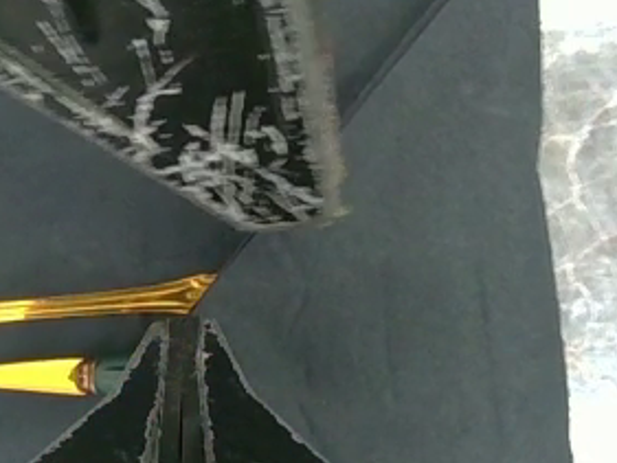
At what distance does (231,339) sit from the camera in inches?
6.93

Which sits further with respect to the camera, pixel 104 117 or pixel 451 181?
pixel 451 181

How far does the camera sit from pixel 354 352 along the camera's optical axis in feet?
0.565

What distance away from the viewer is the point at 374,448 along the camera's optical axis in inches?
6.80

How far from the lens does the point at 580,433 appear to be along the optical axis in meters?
0.168

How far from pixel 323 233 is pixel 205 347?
4.9 cm

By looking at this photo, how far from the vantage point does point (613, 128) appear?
0.165 metres

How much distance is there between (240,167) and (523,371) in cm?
9.1

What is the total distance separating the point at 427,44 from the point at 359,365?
0.063 meters

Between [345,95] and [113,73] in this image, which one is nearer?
[113,73]

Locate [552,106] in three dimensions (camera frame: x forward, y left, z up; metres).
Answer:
(0.167, -0.045, 0.023)

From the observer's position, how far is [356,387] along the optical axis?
0.173 metres

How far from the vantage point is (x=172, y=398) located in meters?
0.107

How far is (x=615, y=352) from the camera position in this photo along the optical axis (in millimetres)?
167

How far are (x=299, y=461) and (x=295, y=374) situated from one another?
8.6 centimetres

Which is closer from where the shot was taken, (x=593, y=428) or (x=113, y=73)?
(x=113, y=73)

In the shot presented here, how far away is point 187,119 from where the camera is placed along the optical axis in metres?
0.092

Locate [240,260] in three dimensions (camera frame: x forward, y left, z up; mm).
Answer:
(175, 14, -6)

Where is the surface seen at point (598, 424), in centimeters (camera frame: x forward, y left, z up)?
(16.8, -5.3, -3.6)

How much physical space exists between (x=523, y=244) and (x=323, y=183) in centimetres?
7.8

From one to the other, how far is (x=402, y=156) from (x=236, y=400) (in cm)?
7.7
